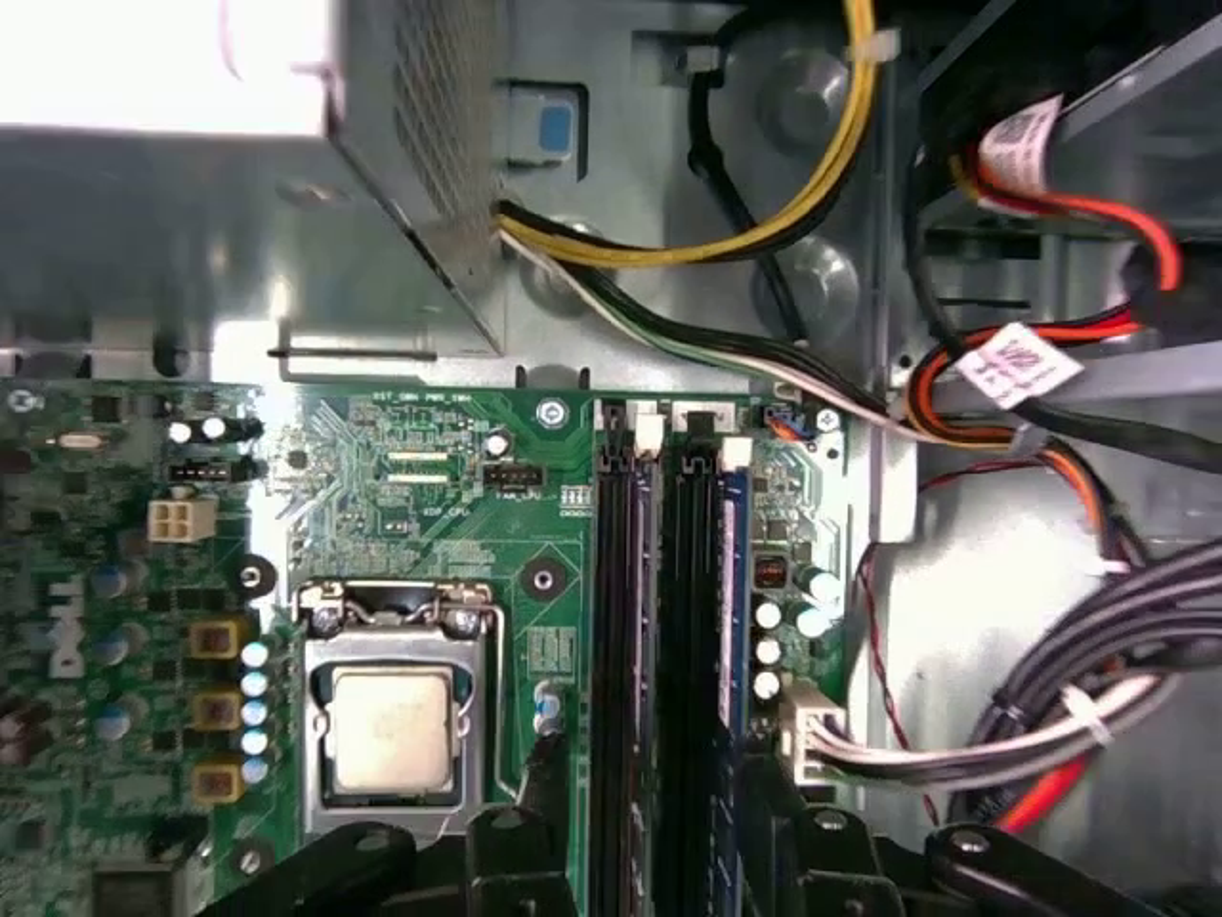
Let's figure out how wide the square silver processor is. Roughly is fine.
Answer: 31 mm
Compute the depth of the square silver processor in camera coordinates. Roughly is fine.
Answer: 192 mm
